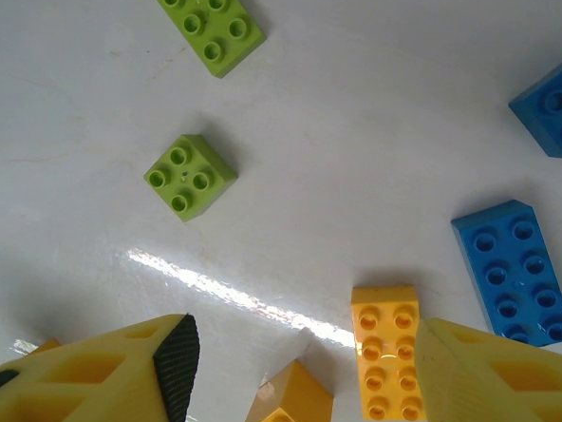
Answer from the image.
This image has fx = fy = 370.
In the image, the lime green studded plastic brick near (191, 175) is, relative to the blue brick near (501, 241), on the left.
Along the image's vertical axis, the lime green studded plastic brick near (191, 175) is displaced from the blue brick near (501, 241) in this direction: up.
